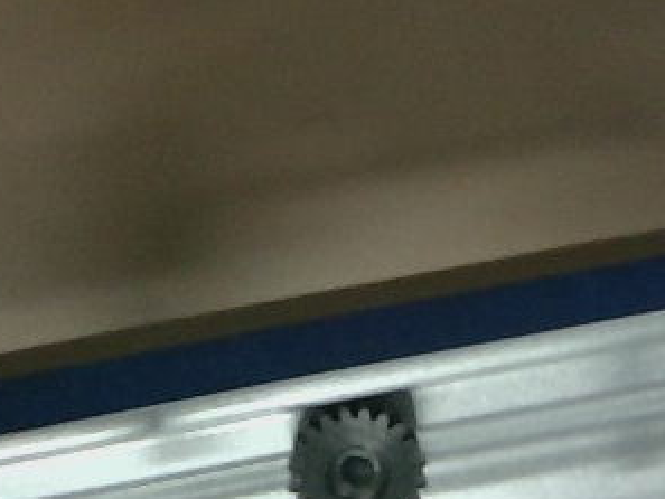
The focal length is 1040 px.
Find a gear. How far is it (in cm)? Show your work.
Pixel: (357, 459)
Edges: (292, 476), (424, 476)
Apparent span = 424 - 292 = 132 px
True span ~ 2.0 cm
Distance from the camera = focal length * true span / apparent span = 1040 * 2.0 / 132 = 15.8 cm
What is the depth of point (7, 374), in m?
0.171
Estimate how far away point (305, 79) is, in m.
0.166
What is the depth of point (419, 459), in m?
0.160
